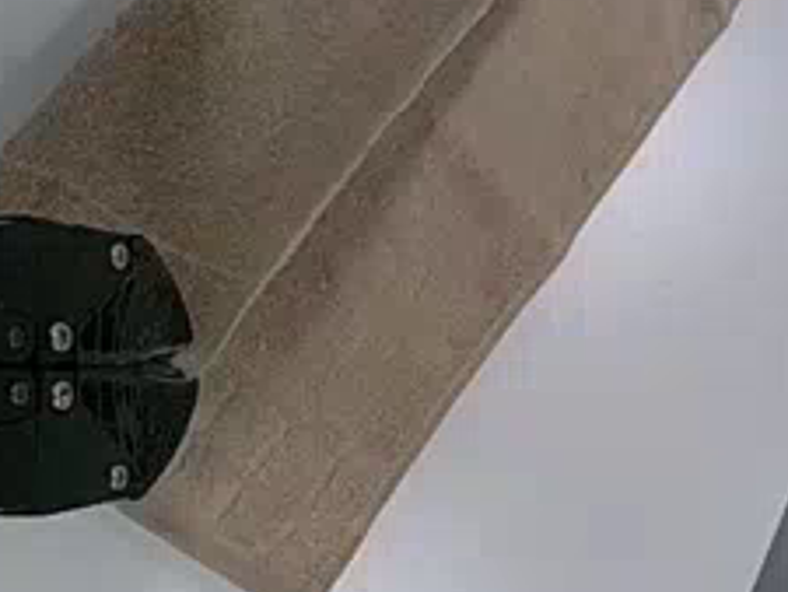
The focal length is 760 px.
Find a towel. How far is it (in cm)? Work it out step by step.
Position in the image: (397, 243)
Edge pixels: (127, 7), (533, 288)
Size in pixels = sqrt((533 - 127)^2 + (288 - 7)^2) = 494 px
Real size ≈ 20.8 cm
Depth = focal length * real size / size in pixels = 760 * 20.8 / 494 = 32.0 cm
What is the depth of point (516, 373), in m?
0.387
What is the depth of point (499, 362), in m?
0.381
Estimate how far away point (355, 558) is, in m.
0.346
